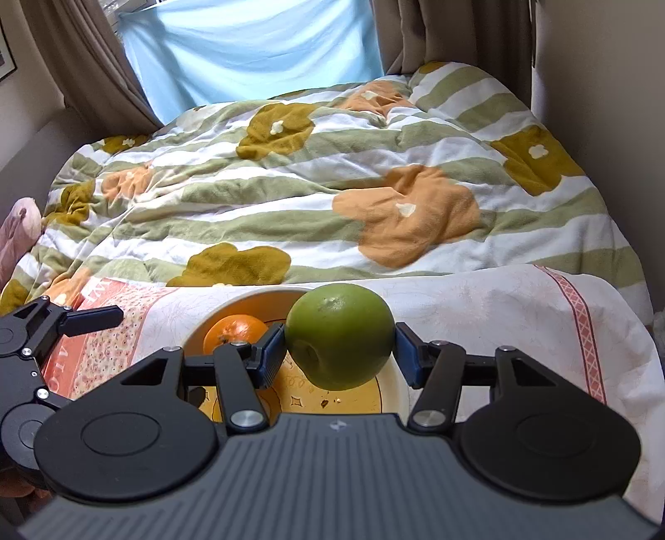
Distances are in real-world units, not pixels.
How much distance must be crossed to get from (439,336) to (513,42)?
3.905 ft

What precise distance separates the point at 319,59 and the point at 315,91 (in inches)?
10.19

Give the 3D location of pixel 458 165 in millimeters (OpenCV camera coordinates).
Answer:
(256, -189, 598)

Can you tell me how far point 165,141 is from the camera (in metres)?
1.065

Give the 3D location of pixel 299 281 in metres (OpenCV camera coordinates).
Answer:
(-0.063, 0.044, 0.521)

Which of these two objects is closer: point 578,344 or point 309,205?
point 578,344

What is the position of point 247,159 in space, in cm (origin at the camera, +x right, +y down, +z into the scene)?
(-24.6, -26.8, 81.5)

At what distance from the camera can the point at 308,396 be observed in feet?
0.736

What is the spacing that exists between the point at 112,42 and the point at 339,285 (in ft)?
5.279

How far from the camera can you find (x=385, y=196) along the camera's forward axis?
2.004 ft

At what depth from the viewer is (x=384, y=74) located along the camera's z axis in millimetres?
1080

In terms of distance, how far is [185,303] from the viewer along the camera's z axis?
325 mm

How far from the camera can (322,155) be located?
0.701 metres

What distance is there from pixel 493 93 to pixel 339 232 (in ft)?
2.049

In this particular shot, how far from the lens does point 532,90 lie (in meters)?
0.930

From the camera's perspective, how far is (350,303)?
124 mm

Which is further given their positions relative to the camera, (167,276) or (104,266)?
(104,266)

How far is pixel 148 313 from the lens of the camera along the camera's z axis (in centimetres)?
31.7

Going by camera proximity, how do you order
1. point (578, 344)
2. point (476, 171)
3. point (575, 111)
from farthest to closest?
1. point (575, 111)
2. point (476, 171)
3. point (578, 344)

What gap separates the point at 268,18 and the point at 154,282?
1.137 metres

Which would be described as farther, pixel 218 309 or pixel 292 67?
pixel 292 67

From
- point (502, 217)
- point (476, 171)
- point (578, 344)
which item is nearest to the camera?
point (578, 344)

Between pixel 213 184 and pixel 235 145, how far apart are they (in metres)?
0.187
